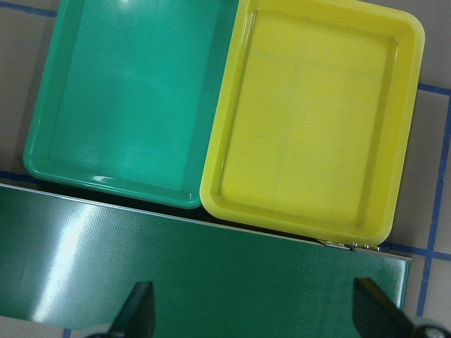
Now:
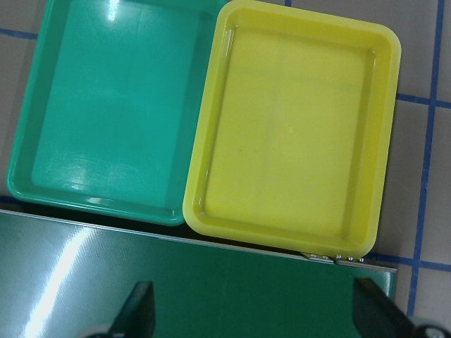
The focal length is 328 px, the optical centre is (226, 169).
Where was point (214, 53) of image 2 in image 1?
[235, 36]
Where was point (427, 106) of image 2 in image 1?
[448, 97]
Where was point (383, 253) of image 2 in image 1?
[397, 243]
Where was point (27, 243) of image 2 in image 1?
[46, 221]
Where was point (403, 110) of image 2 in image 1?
[424, 100]
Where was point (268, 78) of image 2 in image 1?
[288, 63]
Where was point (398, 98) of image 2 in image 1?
[419, 87]
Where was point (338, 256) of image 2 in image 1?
[354, 244]
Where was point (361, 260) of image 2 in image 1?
[377, 249]
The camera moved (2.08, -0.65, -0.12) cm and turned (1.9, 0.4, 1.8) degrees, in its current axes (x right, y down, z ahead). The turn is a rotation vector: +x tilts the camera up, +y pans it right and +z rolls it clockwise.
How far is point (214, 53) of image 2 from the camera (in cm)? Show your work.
In image 1: (235, 36)
Lens distortion: small
Without the rotation = (235, 36) rotated by (-1.9, -0.4, -1.8) degrees = (229, 48)
Parallax in x = 229 - 214 = 15 px
Pixels from centre = 229 - 226 = 3 px
Depth = (focal length * move right - pixels from centre * move ahead) / parallax = (328 * 2.08 - 3 * (-0.12)) / 15 = (682.24 - (-0.36)) / 15 = 682.6 / 15 = 45.5 cm
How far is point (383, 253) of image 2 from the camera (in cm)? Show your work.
In image 1: (397, 243)
Lens distortion: small
Without the rotation = (397, 243) rotated by (-1.9, -0.4, -1.8) degrees = (398, 249)
Parallax in x = 398 - 383 = 15 px
Pixels from centre = 398 - 226 = 172 px
Depth = (focal length * move right - pixels from centre * move ahead) / parallax = (328 * 2.08 - 172 * (-0.12)) / 15 = (682.24 - (-20.64)) / 15 = 702.88 / 15 = 46.9 cm
